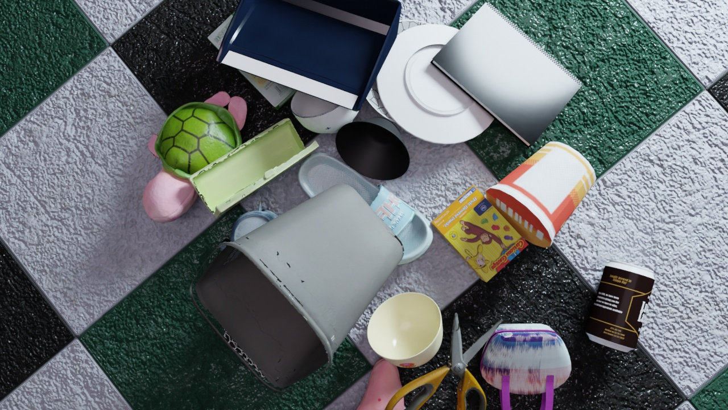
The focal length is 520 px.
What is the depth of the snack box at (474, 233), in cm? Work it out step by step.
Opposite edges: (452, 202), (507, 264)
Physical size ≈ 13.3 cm
Size in pixels = sqrt((507 - 452)^2 + (264 - 202)^2) = 83 px
Depth = focal length * physical size / size in pixels = 520 * 13.3 / 83 = 83.3 cm
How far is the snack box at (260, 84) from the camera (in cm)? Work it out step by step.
Opposite edges: (218, 26), (287, 100)
Physical size ≈ 17.0 cm
Size in pixels = sqrt((287 - 218)^2 + (100 - 26)^2) = 101 px
Depth = focal length * physical size / size in pixels = 520 * 17.0 / 101 = 87.5 cm
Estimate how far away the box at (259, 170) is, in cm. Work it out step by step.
Opposite edges: (200, 198), (297, 132)
Physical size ≈ 18.1 cm
Size in pixels = sqrt((297 - 200)^2 + (198 - 132)^2) = 117 px
Depth = focal length * physical size / size in pixels = 520 * 18.1 / 117 = 80.4 cm
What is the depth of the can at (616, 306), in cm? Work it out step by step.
Opposite edges: (630, 264), (607, 347)
Physical size ≈ 13.3 cm
Size in pixels = sqrt((630 - 607)^2 + (347 - 264)^2) = 86 px
Depth = focal length * physical size / size in pixels = 520 * 13.3 / 86 = 80.4 cm
